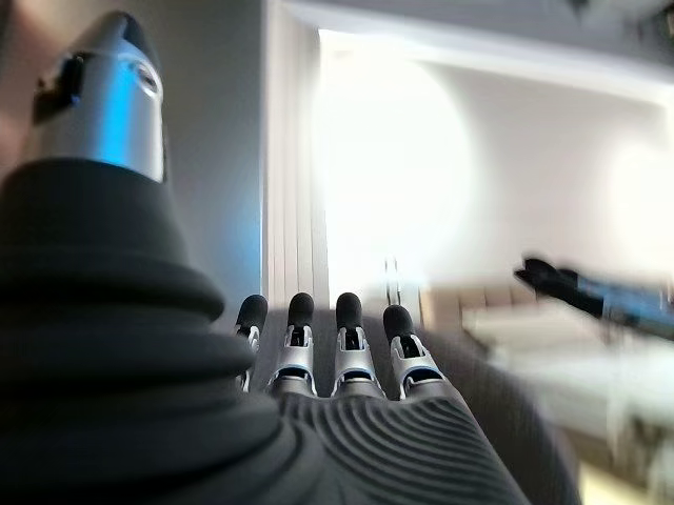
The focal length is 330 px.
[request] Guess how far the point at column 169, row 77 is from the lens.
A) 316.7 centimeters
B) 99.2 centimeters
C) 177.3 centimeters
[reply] B) 99.2 centimeters
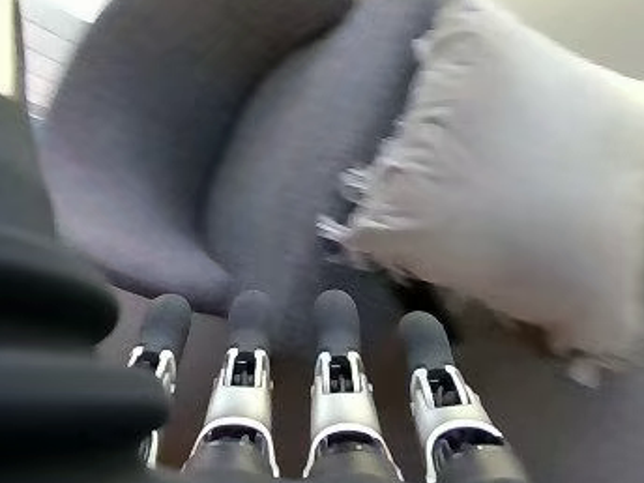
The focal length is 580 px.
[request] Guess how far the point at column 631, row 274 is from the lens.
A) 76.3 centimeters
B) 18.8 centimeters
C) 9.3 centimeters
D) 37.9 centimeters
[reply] A) 76.3 centimeters
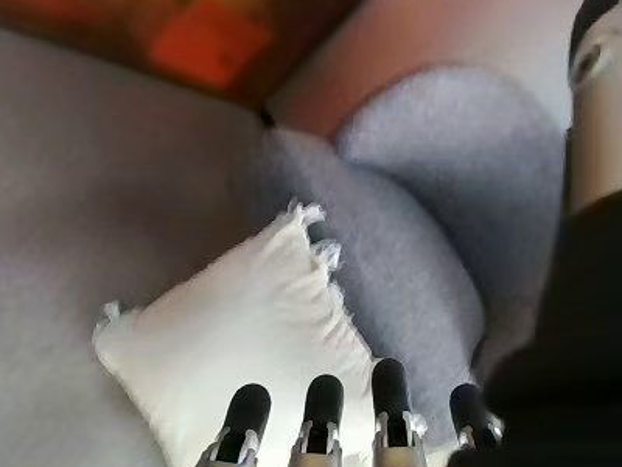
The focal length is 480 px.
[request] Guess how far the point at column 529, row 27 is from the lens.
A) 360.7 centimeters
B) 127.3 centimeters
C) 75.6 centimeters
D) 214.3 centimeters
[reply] B) 127.3 centimeters
